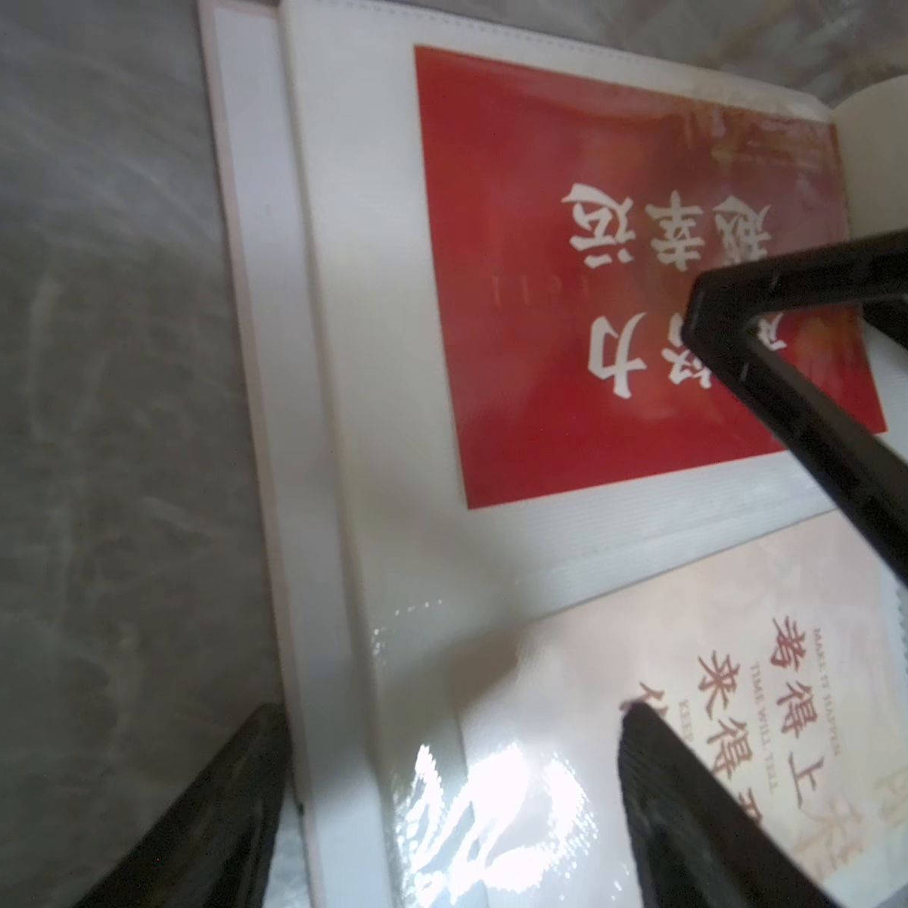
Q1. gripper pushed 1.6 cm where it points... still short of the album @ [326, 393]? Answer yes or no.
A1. yes

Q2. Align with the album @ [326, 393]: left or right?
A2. left

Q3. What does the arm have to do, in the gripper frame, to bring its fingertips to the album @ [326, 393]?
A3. 2.6 cm to the left / 5.0 cm up / 3.6 cm forward

